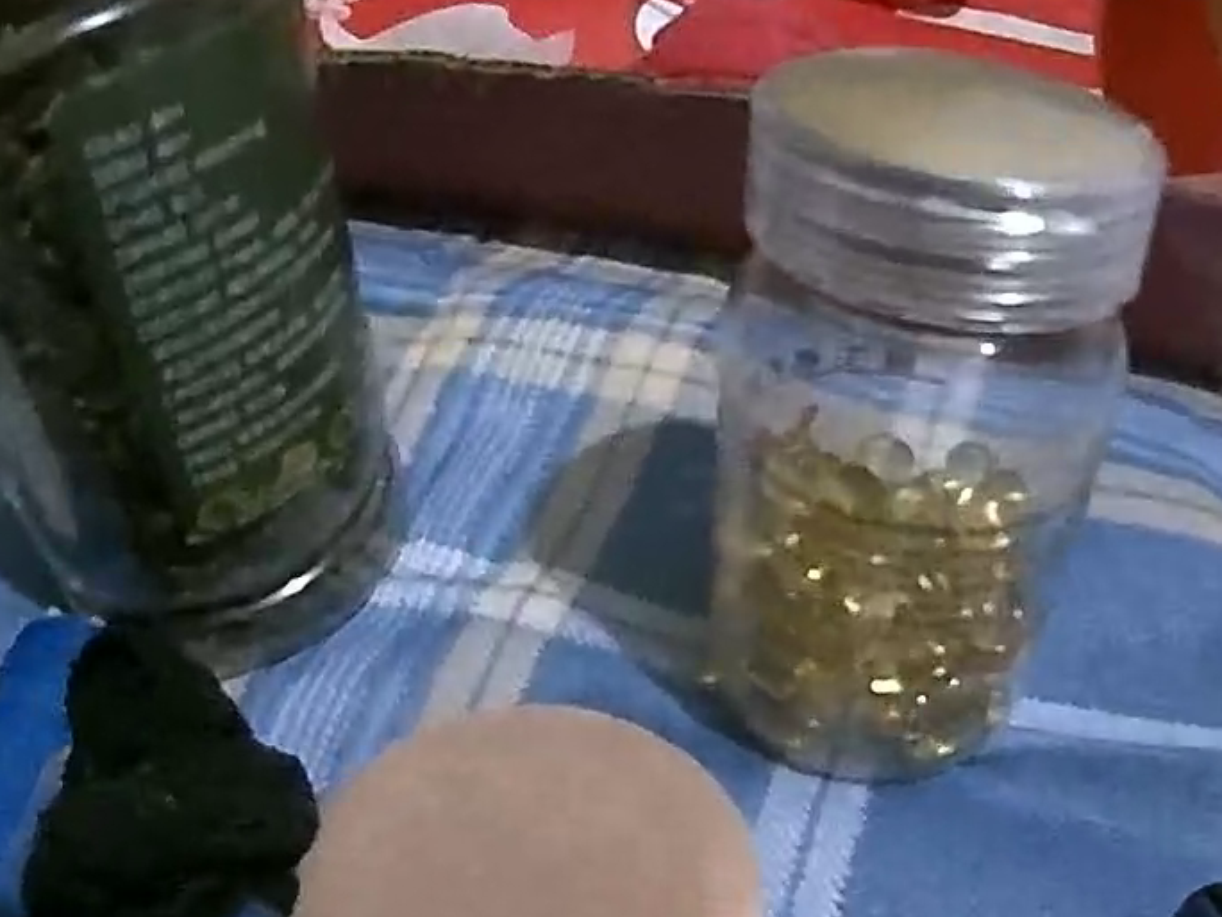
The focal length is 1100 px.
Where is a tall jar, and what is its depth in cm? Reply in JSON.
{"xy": [917, 347], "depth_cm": 9.7}
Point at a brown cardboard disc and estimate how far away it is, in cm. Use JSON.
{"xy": [529, 905], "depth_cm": 11.3}
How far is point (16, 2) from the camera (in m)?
0.072
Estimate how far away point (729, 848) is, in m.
0.120
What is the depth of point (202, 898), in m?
0.102
